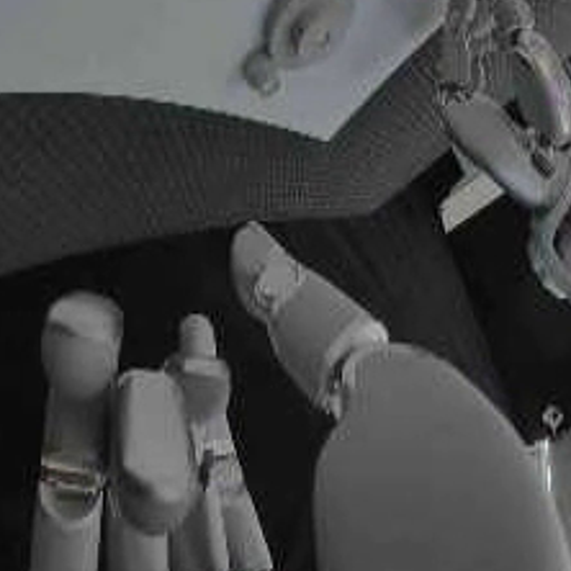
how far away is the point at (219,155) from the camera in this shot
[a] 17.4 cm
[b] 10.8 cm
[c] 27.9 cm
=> [c]
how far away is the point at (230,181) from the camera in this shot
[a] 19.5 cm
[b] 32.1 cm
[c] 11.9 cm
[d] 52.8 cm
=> [b]
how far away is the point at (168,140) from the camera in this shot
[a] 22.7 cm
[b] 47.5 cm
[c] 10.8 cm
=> [a]
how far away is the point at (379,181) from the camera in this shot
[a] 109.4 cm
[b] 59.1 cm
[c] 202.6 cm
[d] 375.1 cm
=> [b]
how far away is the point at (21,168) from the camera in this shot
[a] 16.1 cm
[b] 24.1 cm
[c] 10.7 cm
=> [a]
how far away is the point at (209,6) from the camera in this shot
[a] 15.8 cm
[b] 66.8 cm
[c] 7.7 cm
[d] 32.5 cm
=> [a]
